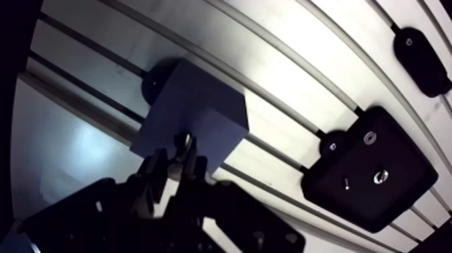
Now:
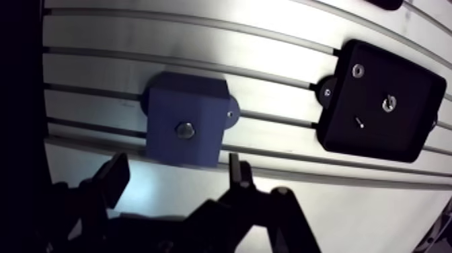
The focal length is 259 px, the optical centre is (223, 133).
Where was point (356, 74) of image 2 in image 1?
[366, 140]
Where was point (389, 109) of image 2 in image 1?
[378, 181]
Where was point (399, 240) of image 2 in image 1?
out of view
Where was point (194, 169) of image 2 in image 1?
hidden
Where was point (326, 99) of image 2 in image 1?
[328, 151]
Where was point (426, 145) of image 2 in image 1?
[393, 222]
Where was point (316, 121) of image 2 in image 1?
[307, 167]
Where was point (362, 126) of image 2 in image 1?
[347, 188]
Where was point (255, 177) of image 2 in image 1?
hidden
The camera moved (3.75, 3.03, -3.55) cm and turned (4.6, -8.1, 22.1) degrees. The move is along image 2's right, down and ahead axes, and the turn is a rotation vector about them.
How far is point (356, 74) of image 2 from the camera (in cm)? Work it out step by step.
Match in image 1: (366, 140)
Lens distortion: too large to triangulate
Depth by eye ≈ 28.8 cm
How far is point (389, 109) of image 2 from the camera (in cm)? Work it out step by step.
Match in image 1: (378, 181)
Lens distortion: too large to triangulate
Depth by eye ≈ 30.8 cm
